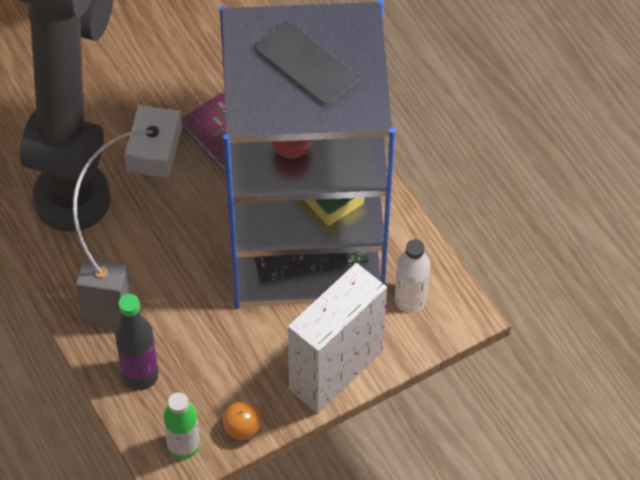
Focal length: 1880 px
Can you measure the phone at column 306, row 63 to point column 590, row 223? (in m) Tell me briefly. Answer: ~1.60 m
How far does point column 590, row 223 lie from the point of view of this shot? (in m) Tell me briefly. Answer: Approximately 4.26 m.
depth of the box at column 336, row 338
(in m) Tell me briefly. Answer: Maybe 2.89 m.
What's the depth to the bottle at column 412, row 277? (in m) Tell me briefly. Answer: Its depth is about 3.05 m.
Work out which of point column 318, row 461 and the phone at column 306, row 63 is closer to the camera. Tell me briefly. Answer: The phone at column 306, row 63 sits closer.
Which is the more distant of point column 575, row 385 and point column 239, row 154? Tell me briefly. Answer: Point column 575, row 385.
